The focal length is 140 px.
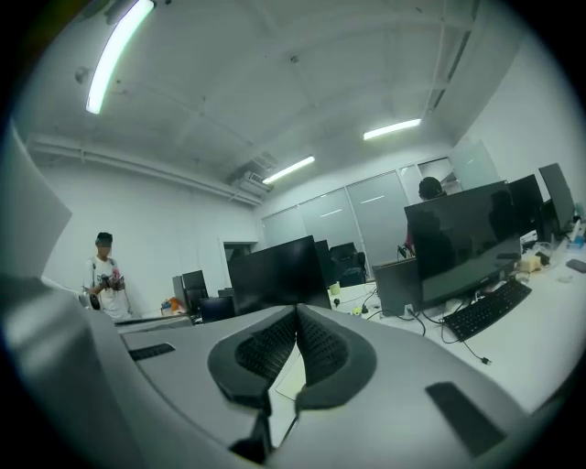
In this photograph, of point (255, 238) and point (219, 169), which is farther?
point (255, 238)

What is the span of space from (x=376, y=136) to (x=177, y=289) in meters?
4.911

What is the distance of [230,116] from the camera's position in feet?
6.320

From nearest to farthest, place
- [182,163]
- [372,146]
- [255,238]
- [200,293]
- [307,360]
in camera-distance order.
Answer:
[307,360] → [200,293] → [182,163] → [372,146] → [255,238]

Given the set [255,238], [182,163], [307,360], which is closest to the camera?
[307,360]

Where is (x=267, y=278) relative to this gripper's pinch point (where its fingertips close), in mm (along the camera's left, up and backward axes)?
(137, -174, -601)

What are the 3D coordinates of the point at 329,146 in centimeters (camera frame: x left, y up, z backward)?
(-91.1, 238.8, -330.2)

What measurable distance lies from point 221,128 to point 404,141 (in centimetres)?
411.4

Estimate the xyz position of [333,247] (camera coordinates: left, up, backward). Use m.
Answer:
(-0.478, -0.159, -1.684)

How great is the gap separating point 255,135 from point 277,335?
3416mm

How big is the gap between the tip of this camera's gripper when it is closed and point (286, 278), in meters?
0.566

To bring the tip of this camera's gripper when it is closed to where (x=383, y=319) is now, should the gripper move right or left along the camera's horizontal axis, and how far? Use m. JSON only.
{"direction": "right", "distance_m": 0.428}

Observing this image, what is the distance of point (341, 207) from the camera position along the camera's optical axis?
3173mm

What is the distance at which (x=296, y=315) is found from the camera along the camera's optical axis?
10.0cm

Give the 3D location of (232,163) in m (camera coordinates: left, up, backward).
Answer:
(1.597, 1.814, -3.117)

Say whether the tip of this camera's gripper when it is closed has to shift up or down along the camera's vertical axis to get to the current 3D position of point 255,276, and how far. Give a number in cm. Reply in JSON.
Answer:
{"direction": "down", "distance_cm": 18.1}

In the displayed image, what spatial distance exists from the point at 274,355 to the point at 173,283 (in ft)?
7.016

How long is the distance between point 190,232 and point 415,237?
3311mm

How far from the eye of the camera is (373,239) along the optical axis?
111.20 inches

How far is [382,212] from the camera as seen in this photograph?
2761mm

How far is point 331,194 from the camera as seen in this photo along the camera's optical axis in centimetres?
328.4

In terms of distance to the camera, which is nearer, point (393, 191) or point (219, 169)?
point (393, 191)

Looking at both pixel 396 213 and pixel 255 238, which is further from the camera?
pixel 255 238

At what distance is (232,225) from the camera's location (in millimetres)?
3472

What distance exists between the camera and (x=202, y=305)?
2.922 ft

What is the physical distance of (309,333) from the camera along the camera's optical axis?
0.085 metres

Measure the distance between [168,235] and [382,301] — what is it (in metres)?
3.174
